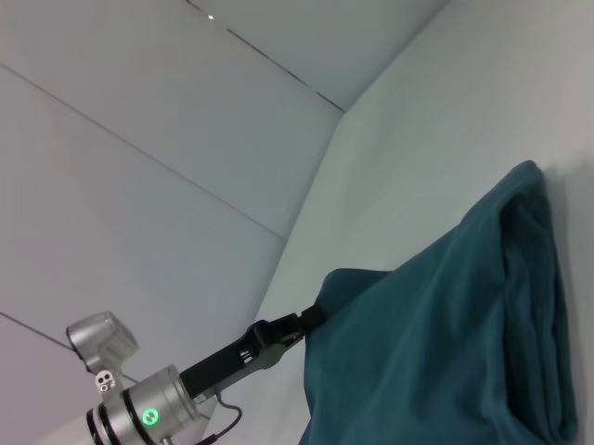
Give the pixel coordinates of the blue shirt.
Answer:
(445, 344)

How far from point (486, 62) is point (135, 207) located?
65.3cm

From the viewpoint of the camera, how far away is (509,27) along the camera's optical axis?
2.293 ft

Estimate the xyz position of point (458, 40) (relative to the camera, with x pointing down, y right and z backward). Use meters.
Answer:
(-0.280, 0.235, -0.858)

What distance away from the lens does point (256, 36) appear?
1.214 metres

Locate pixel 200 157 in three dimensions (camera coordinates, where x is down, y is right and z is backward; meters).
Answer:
(-0.136, -0.206, -1.128)

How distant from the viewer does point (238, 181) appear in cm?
114.8

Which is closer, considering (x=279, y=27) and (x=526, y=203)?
(x=526, y=203)

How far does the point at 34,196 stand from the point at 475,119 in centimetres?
73.3

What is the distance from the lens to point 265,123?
1216 millimetres

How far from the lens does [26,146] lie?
989 mm

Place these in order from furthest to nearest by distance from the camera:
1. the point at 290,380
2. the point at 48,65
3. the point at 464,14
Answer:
the point at 48,65
the point at 464,14
the point at 290,380

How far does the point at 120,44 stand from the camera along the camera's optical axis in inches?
44.20

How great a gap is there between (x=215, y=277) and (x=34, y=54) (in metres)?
0.530

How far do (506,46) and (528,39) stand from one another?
4.5 cm

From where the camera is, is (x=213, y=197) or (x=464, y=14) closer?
(x=464, y=14)

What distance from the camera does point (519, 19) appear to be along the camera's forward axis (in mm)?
682

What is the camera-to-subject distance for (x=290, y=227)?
45.64 inches
